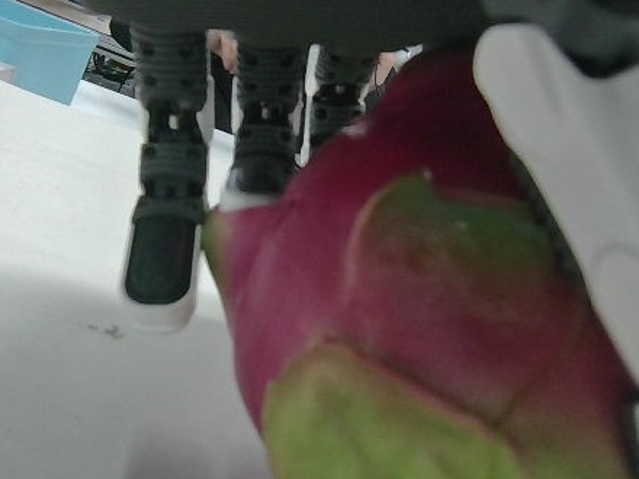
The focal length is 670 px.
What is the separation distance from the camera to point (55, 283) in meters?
0.22

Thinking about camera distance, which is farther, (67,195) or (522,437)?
(67,195)

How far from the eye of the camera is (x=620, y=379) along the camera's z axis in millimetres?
82

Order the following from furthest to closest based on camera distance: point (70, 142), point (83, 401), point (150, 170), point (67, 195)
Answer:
point (70, 142) > point (67, 195) > point (83, 401) > point (150, 170)

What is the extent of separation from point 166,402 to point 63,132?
271 millimetres

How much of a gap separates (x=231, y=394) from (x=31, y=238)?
4.02 inches

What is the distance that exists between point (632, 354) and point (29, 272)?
0.627 feet

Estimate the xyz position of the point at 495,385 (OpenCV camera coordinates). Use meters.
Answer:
(0.022, 0.018, 0.085)

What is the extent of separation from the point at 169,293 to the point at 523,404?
0.239ft

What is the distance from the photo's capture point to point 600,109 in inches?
3.00

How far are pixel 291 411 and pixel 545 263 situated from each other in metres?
0.04

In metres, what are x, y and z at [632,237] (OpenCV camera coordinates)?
(0.034, 0.000, 0.075)

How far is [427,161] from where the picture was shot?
0.10m

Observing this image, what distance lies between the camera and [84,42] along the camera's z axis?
31.83 inches

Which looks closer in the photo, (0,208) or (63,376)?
(63,376)

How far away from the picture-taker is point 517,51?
0.08 metres

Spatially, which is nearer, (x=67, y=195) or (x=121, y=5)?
(x=121, y=5)

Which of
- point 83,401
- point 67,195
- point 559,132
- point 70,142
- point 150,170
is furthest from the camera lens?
point 70,142

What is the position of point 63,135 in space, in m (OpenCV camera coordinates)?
(-0.154, -0.062, 0.393)

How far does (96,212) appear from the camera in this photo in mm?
295

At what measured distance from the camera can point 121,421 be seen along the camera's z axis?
0.17 meters

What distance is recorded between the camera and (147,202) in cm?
13.5
